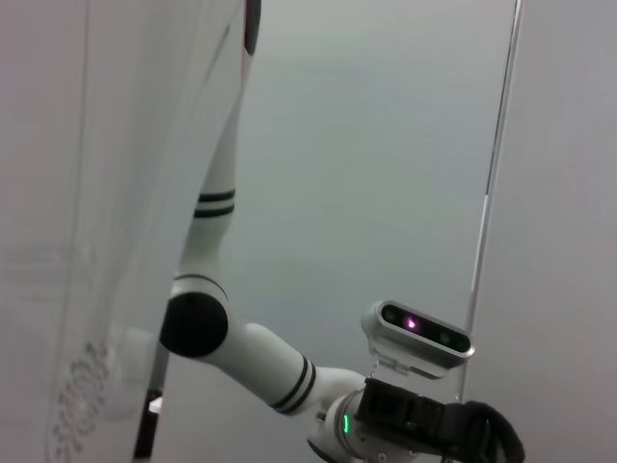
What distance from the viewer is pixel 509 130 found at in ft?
2.445

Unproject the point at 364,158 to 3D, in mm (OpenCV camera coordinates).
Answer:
(65, -97, 760)

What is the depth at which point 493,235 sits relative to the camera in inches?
29.27

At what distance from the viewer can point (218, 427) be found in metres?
0.765

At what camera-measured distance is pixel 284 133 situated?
0.773 meters

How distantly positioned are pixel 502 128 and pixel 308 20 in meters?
0.290

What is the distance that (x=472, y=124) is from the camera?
750mm

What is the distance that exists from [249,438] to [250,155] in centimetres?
36.9

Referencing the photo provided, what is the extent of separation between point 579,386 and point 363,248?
0.314 meters

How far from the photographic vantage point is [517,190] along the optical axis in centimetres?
74.3

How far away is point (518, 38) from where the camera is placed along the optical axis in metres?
0.749

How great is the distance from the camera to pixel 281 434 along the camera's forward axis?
0.754 m

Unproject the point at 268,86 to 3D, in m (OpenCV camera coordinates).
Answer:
(-0.062, -0.196, 0.778)

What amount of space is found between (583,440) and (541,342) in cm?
12.7

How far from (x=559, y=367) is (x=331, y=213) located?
0.343 meters

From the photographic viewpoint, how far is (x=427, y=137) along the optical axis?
75.5 centimetres

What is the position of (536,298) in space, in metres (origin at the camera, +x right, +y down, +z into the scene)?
(0.277, 0.082, 0.736)

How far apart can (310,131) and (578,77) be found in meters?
0.343
